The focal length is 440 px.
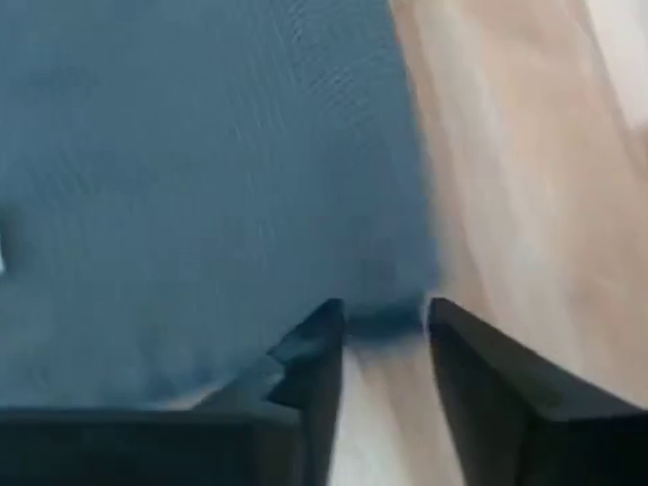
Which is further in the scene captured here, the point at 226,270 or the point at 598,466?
the point at 226,270

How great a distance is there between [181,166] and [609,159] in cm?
16.0

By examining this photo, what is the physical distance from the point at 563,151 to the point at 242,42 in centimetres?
12.8

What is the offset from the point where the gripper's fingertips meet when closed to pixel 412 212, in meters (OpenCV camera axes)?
(0.014, -0.029, 0.047)

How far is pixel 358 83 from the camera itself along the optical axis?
160 millimetres

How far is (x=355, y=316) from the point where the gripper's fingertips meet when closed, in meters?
0.04

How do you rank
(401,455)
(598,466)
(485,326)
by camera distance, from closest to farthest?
(598,466) < (485,326) < (401,455)

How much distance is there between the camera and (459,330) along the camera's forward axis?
0.274 feet

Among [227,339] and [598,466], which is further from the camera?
[227,339]

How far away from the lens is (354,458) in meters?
0.15

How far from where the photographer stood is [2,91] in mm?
170

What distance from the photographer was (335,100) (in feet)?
0.53

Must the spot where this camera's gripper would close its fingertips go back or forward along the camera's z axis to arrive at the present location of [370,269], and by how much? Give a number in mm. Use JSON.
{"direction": "forward", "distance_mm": 44}

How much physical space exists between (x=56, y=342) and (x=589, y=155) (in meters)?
0.21

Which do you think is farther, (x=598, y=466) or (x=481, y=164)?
(x=481, y=164)

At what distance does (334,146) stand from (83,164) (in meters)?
0.09

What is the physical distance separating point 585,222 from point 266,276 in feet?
0.39

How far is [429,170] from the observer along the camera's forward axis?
159mm

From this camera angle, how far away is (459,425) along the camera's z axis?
0.09 meters

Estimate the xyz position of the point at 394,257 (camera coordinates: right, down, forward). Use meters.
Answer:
(0.025, 0.005, 0.153)

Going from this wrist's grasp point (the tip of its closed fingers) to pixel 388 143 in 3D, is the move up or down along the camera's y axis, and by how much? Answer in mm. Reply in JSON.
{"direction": "up", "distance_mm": 54}

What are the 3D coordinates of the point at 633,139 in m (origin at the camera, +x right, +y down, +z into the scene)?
(0.118, -0.039, 0.158)

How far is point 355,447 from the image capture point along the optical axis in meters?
0.15

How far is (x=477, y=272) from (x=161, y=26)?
0.15m

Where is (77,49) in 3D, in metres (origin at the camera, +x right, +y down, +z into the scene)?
(-0.093, -0.073, 0.169)

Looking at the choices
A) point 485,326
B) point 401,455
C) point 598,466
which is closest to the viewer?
point 598,466

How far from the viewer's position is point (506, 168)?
16.0 cm
